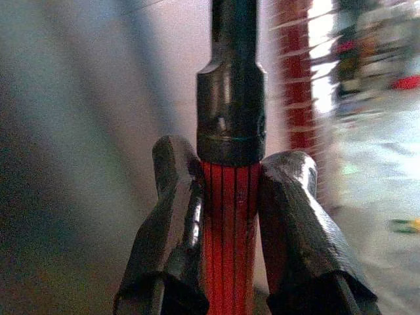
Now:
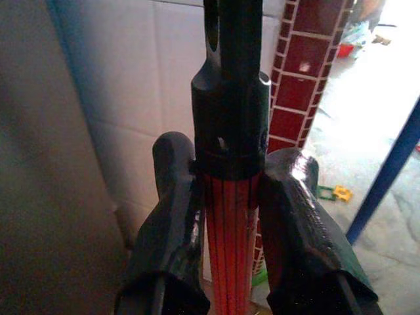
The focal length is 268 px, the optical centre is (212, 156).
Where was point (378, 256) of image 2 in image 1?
out of view
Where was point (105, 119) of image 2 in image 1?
hidden
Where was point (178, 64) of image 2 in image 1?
hidden
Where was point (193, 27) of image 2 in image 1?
hidden
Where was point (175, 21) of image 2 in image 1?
hidden
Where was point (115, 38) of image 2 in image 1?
[192, 129]
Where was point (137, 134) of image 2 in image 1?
hidden
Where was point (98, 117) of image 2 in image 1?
hidden
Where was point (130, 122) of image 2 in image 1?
hidden
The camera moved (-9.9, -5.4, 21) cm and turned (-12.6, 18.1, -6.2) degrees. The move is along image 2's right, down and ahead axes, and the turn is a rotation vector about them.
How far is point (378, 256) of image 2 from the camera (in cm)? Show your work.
In image 1: out of view, so can't triangulate
Estimated depth: about 86.8 cm
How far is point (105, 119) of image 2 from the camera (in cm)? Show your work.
In image 1: hidden, so can't triangulate
Estimated depth: about 52.3 cm
